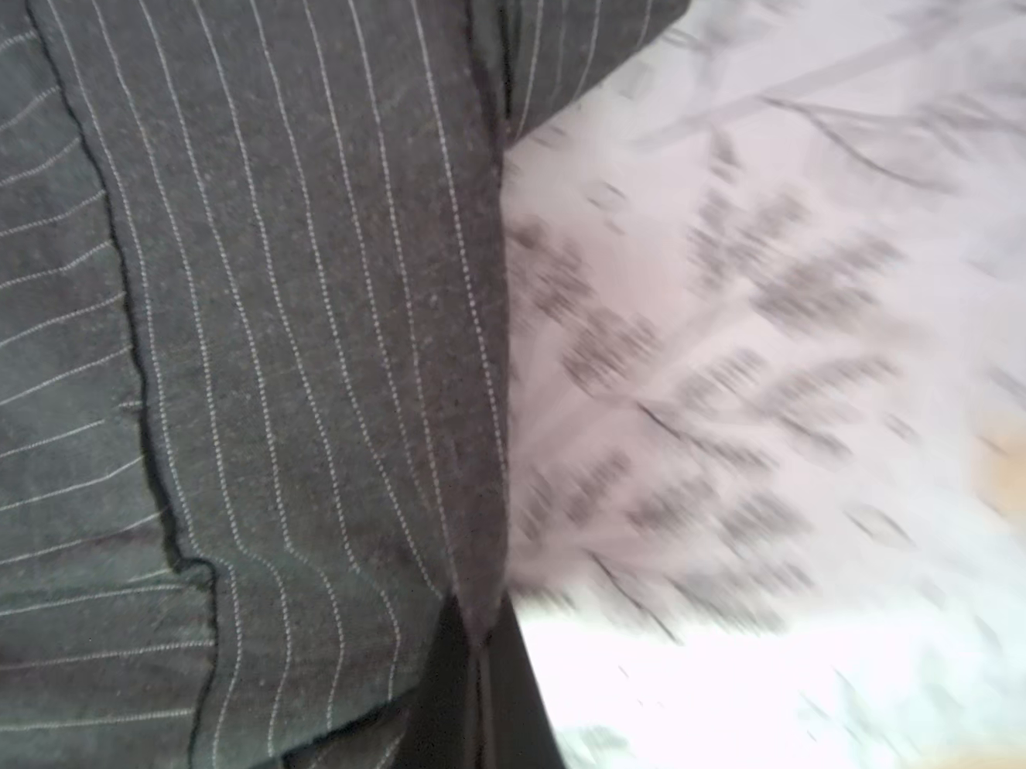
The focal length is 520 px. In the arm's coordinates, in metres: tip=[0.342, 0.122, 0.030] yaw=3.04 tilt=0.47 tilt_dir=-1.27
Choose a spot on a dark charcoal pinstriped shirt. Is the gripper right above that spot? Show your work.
Dark charcoal pinstriped shirt: pixel (135, 112)
Going straight down, the gripper lands at: (487, 574)
Gap right in the image ≈ -0.075 m
Gap up in the image ≈ 0.091 m
Image right, in the arm's axes = (cos(yaw), sin(yaw)) = (cos(3.04), sin(3.04)) = (-0.995, 0.101)
Image up, in the arm's axes = (-sin(yaw), cos(yaw)) = (-0.101, -0.995)
Move = gap right × image right + gap up × image up = -0.075 × (-0.995, 0.101) + 0.091 × (-0.101, -0.995) = (0.065, -0.098) m
Target = tip + move = (0.342, 0.122) + (0.065, -0.098) = (0.407, 0.024) m
Length of the move = √(0.065² + (-0.098)²) = 0.118 m
Lined up (within 0.02 m)? 0.118 ≥ 0.02, so no
